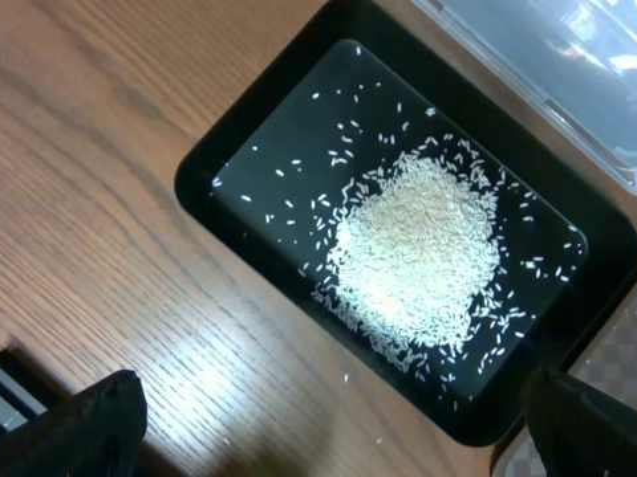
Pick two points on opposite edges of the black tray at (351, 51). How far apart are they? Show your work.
Real size ≈ 19.6 cm
Edges: (322, 325), (504, 114)
Size in the image = sqrt((504 - 322)^2 + (325 - 114)^2) = 279 px
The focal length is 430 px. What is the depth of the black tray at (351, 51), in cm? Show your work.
Distance = focal length * real size / size in the image = 430 * 19.6 / 279 = 30.2 cm
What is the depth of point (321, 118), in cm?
31.6
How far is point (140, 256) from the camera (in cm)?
30.6
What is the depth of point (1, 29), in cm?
31.1
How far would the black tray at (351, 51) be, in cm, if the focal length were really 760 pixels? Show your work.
Distance = focal length * real size / size in the image = 760 * 19.6 / 279 = 53.4 cm
